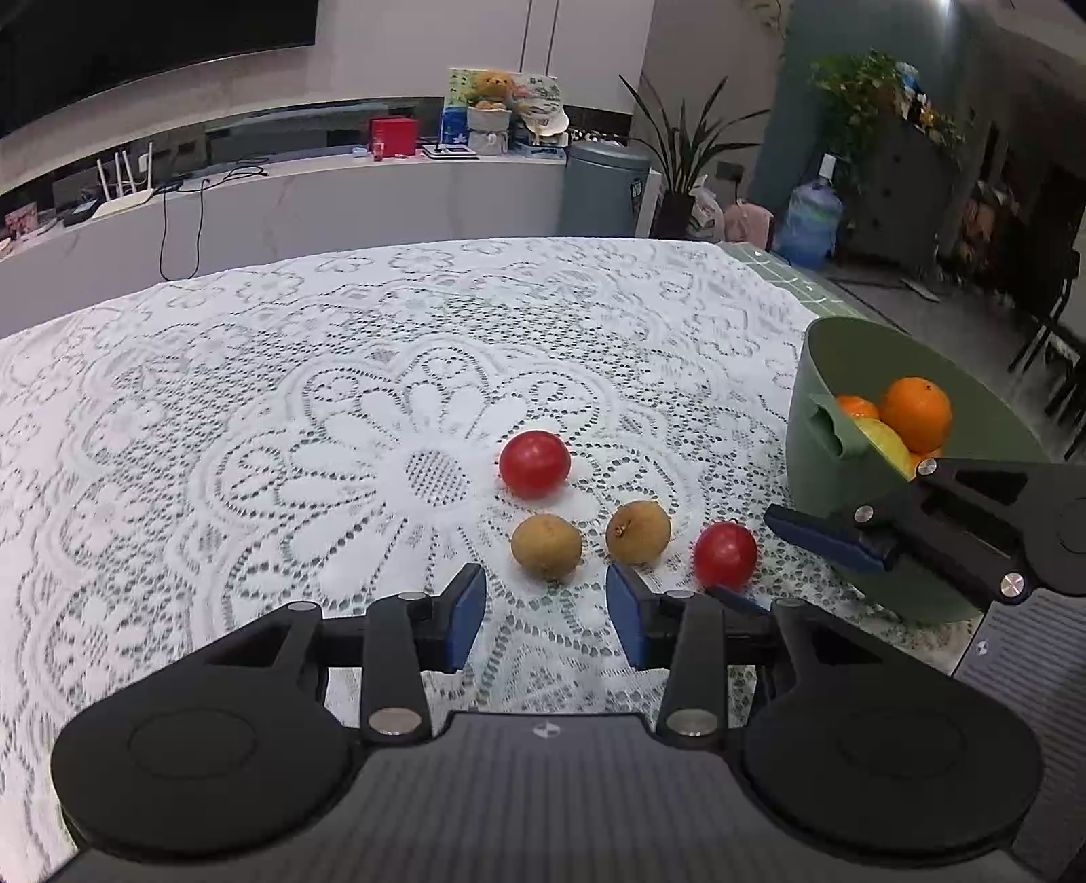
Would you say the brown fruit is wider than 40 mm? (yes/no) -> no
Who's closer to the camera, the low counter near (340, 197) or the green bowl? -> the green bowl
